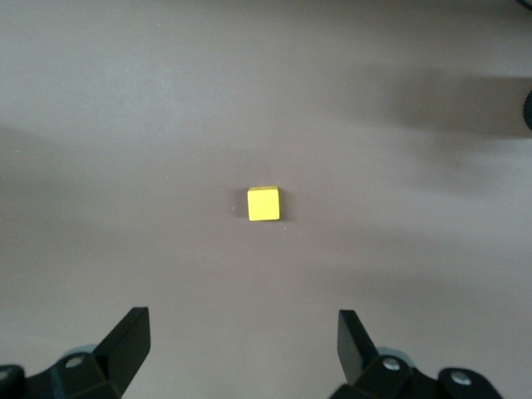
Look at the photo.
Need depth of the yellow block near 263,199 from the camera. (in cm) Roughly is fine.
51

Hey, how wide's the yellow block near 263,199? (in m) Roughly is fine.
0.05

